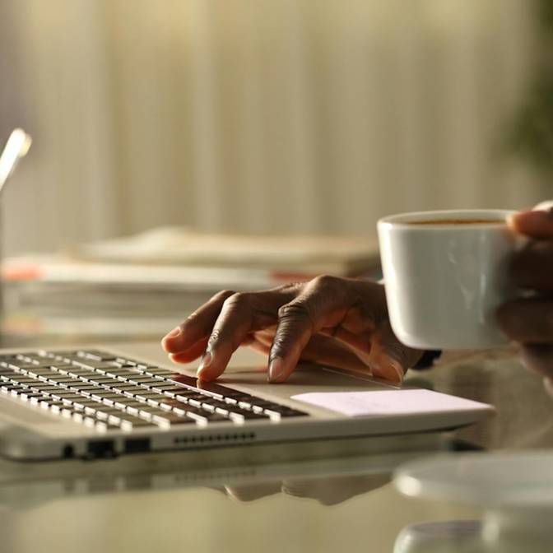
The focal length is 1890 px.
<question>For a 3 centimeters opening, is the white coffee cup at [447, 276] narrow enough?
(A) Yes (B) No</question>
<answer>B</answer>
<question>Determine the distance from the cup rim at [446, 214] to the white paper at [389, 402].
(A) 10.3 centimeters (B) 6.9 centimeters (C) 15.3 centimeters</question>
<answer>A</answer>
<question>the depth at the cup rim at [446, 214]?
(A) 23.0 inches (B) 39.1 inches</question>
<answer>B</answer>
